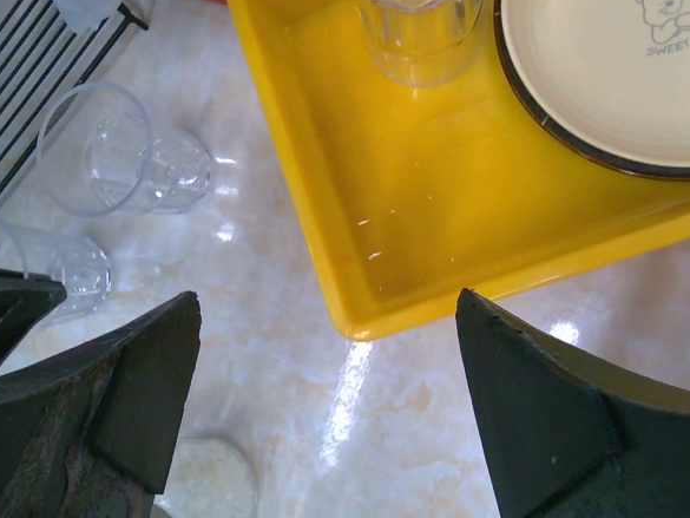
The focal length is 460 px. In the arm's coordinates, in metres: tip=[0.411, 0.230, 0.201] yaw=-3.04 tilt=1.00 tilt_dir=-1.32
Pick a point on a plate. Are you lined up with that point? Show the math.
Plate: at (608, 34)
Where the gripper would land if it went straight down: (391, 294)
Gap right in the image ≈ 0.138 m
Gap up in the image ≈ 0.160 m
Image right, in the arm's axes = (cos(yaw), sin(yaw)) = (cos(-3.04), sin(-3.04)) = (-0.995, -0.101)
Image up, in the arm's axes = (-sin(yaw), cos(yaw)) = (0.101, -0.995)
Move = gap right · image right + gap up · image up = 0.138 · (-0.995, -0.101) + 0.160 · (0.101, -0.995) = (-0.121, -0.173) m
New position = tip + move = (0.411, 0.230) + (-0.121, -0.173) = (0.290, 0.057) m
Length of the move = √((-0.121)² + (-0.173)²) = 0.211 m
Lined up (within 0.02 m)? 0.211 ≥ 0.02, so no
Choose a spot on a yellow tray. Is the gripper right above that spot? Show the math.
Yellow tray: at (432, 192)
Where the gripper would land if it went straight down: (391, 294)
Gap right in the image ≈ 0.028 m
Gap up in the image ≈ 0.069 m
Image right, in the arm's axes = (cos(yaw), sin(yaw)) = (cos(-3.04), sin(-3.04)) = (-0.995, -0.101)
Image up, in the arm's axes = (-sin(yaw), cos(yaw)) = (0.101, -0.995)
Move = gap right · image right + gap up · image up = 0.028 · (-0.995, -0.101) + 0.069 · (0.101, -0.995) = (-0.021, -0.071) m
New position = tip + move = (0.411, 0.230) + (-0.021, -0.071) = (0.390, 0.159) m
Length of the move = √((-0.021)² + (-0.071)²) = 0.074 m
Lined up (within 0.02 m)? 0.074 ≥ 0.02, so no
